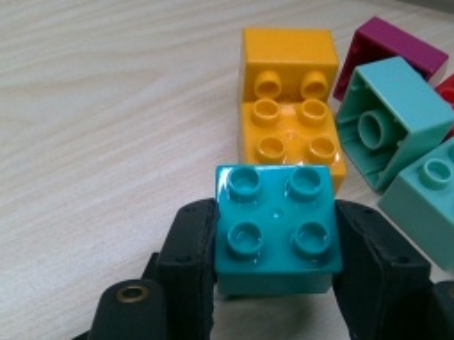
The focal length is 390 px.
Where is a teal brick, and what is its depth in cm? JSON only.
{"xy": [275, 234], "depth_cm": 9.1}
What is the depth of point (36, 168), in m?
0.14
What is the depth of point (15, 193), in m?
0.13
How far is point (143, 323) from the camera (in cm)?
6.2
